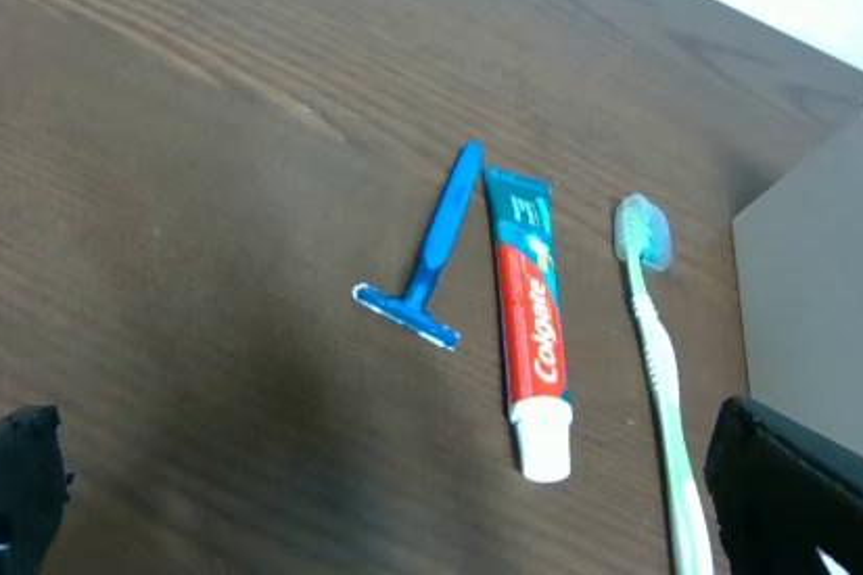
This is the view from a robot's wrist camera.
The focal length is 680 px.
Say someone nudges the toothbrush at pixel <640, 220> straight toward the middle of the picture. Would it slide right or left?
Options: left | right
left
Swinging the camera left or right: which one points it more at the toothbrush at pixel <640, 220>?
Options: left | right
right
